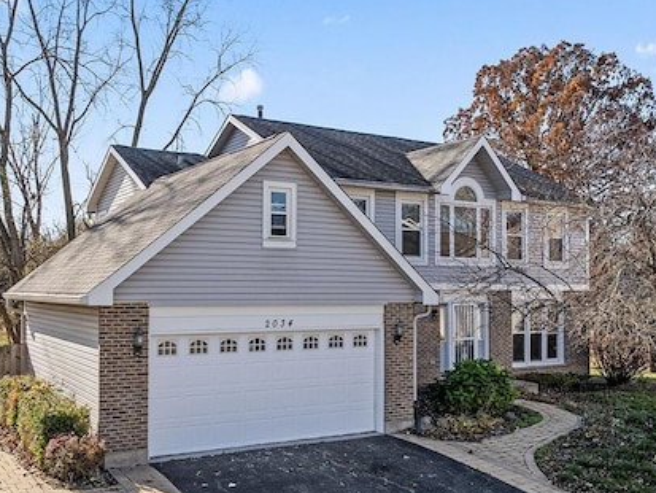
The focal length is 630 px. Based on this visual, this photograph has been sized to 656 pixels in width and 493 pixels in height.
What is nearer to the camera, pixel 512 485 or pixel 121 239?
pixel 512 485

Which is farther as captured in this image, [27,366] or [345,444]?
[27,366]

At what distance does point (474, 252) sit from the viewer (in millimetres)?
18693

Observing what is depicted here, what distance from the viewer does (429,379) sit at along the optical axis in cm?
1682

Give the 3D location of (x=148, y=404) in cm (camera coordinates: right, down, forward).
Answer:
(-300, 264, 1021)

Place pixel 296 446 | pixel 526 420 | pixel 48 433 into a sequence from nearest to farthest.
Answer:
pixel 48 433
pixel 296 446
pixel 526 420

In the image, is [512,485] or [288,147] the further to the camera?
[288,147]

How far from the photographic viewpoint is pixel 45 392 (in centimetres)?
1103

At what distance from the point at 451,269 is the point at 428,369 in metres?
3.10

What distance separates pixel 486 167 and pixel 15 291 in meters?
13.2

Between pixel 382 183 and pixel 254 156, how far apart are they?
6.02 metres

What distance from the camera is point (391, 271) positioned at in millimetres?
12824

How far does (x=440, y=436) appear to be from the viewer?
12.6 m

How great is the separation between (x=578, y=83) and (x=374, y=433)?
26246mm

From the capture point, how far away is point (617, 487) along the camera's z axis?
9624mm

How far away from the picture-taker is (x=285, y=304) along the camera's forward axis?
38.1ft

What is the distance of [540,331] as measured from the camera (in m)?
20.5

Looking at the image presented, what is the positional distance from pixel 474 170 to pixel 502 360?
18.6 ft

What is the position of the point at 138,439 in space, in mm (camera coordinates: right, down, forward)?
(-3121, 3182, 10029)

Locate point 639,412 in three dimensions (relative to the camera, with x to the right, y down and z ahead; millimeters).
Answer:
(7396, 3967, 15088)

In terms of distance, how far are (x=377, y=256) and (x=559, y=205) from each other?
798cm

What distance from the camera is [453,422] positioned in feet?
43.3

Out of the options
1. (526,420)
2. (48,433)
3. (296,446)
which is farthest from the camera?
(526,420)
